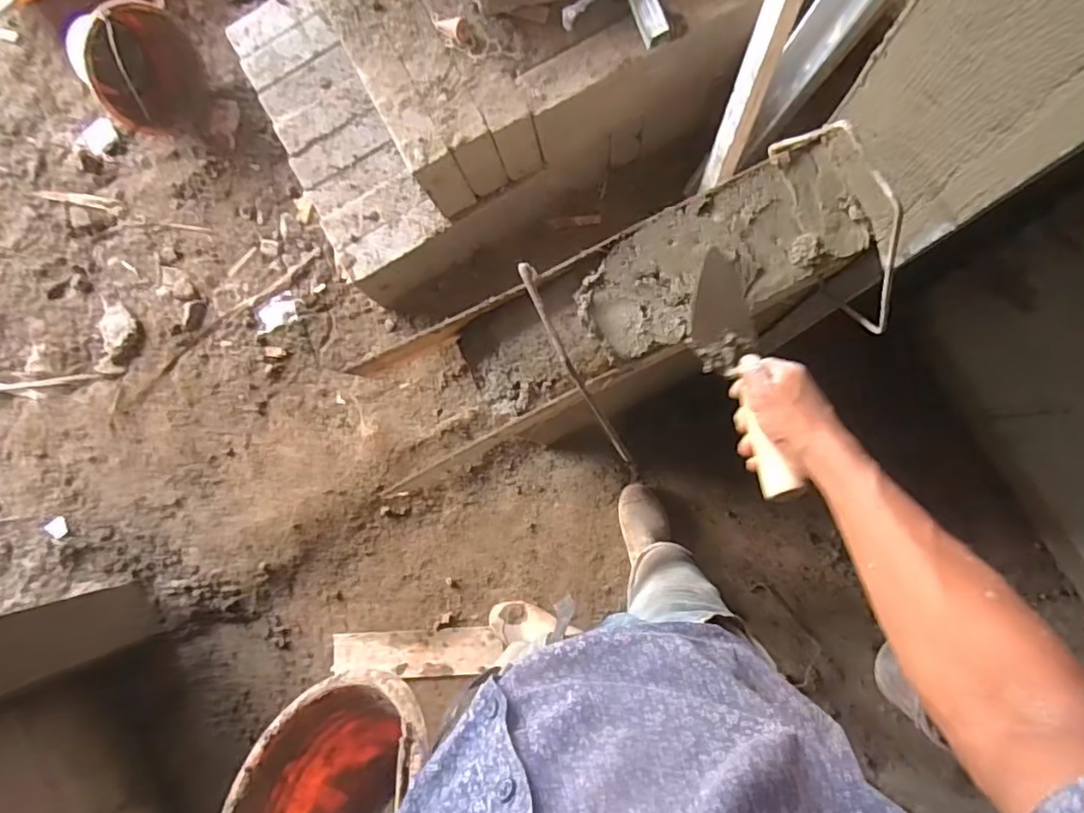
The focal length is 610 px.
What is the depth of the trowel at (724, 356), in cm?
62.8
